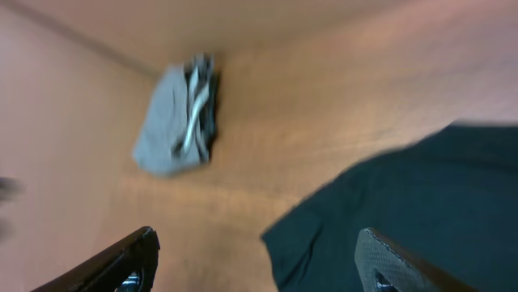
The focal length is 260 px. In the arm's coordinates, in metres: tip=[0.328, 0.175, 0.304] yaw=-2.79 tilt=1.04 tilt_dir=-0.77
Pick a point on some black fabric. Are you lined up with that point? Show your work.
Black fabric: at (432, 191)
Where the gripper would land if lowered vertically: (407, 265)
Offset right in the image ≈ 0.048 m
Offset up in the image ≈ 0.085 m
Image right, in the arm's axes = (cos(yaw), sin(yaw)) = (cos(-2.79), sin(-2.79)) = (-0.939, -0.344)
Image up, in the arm's axes = (-sin(yaw), cos(yaw)) = (0.344, -0.939)
Move = offset right × image right + offset up × image up = 0.048 × (-0.939, -0.344) + 0.085 × (0.344, -0.939) = (-0.016, -0.096) m
Target = tip + move = (0.328, 0.175) + (-0.016, -0.096) = (0.312, 0.079) m
Distance to move = √((-0.016)² + (-0.096)²) = 0.097 m
Lined up (within 0.02 m)? 0.097 ≥ 0.02, so no
